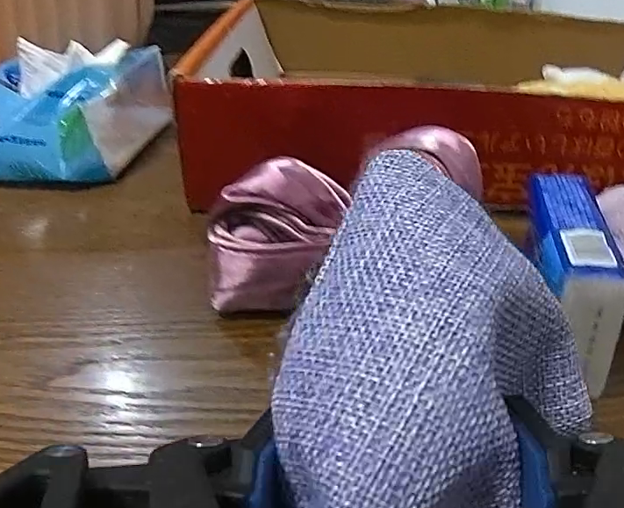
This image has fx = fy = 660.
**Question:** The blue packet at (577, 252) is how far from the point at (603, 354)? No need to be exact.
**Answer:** 0.03 metres

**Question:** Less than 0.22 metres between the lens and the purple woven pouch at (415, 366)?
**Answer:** yep

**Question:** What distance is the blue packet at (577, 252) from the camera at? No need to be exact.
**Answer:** 0.19 metres

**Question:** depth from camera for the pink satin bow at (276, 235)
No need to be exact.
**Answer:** 0.25 metres

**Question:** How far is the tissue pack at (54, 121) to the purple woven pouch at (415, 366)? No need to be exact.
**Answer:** 0.30 metres

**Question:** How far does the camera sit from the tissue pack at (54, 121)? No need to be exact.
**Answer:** 0.35 metres

